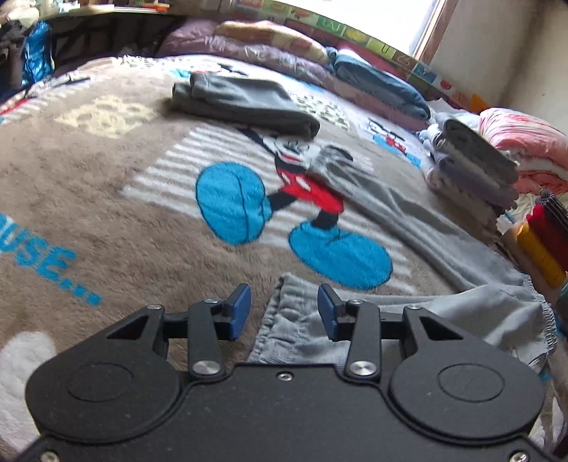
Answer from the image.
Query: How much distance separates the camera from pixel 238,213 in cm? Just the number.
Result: 23.8
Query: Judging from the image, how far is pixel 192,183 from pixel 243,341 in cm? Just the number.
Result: 16.5
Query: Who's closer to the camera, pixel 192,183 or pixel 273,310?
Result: pixel 273,310
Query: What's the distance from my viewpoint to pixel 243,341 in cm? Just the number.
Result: 15.1
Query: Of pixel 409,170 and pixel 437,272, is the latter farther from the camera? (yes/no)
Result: No.
